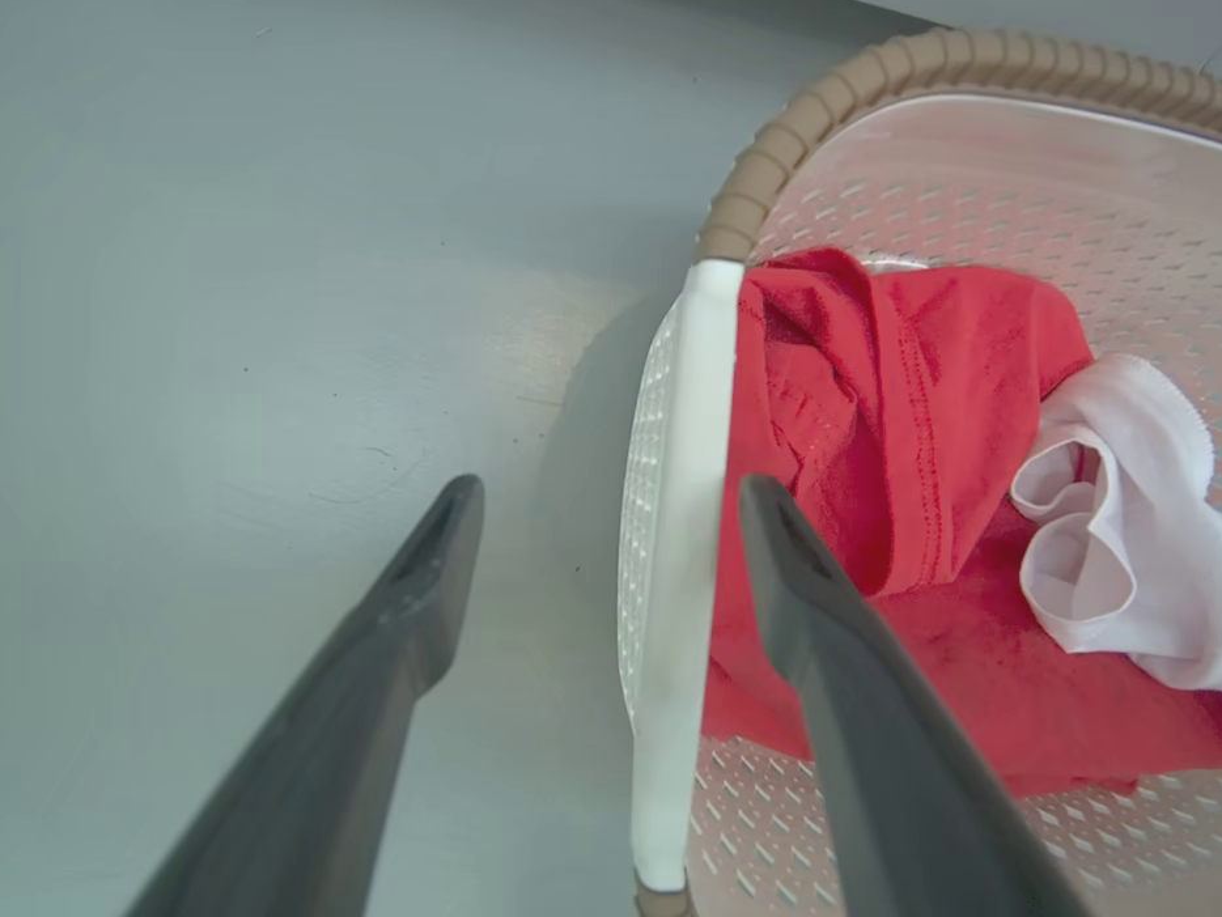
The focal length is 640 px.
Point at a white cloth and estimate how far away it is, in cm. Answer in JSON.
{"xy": [1150, 574], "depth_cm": 20.2}
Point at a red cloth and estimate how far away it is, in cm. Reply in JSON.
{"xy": [900, 365], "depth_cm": 19.6}
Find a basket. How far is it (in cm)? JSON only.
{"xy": [1057, 160], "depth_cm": 16.7}
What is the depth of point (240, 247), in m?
0.217
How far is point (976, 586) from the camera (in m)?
0.223
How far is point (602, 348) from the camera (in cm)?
23.7
